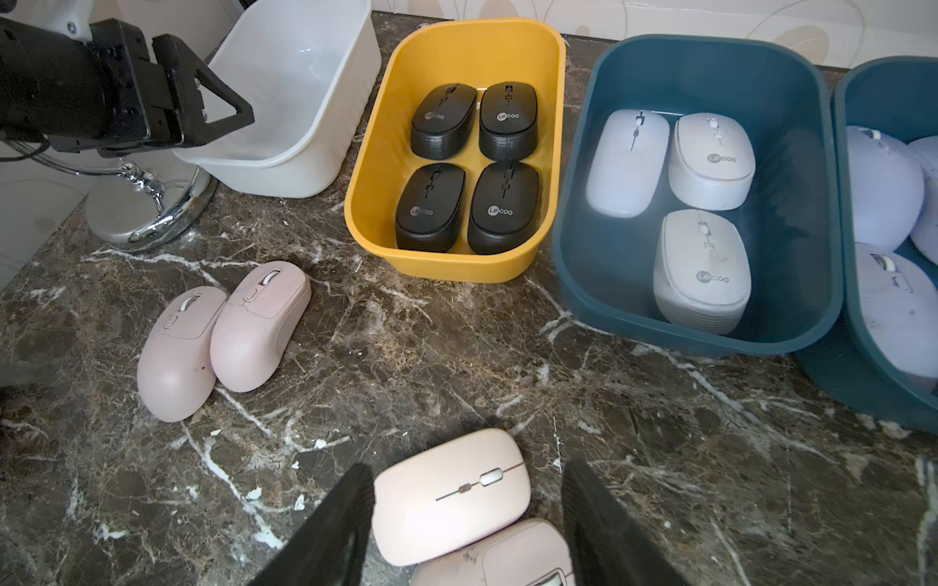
Q1. Looking at the image, are the gripper's fingertips to the left or to the right of the black mouse located at (503, 214)?
A1. left

Q2. The black mouse located at (503, 214) doesn't move. Which way, right or left, does the pale pink oval mouse located at (174, 365) need to travel in the image to reach it?
A2. right

Q3. Toward the black mouse located at (503, 214) in the image: is the yellow box located at (477, 53) moved up or down?
A3. down

Q4. Image-space vertical direction needed to move the pale pink oval mouse located at (174, 365) onto the yellow box located at (477, 53): up or down?
A4. up

Q5. In this wrist-camera shot, is the yellow box located at (477, 53) to the right or the left of the pale pink oval mouse located at (174, 365)?
A5. right

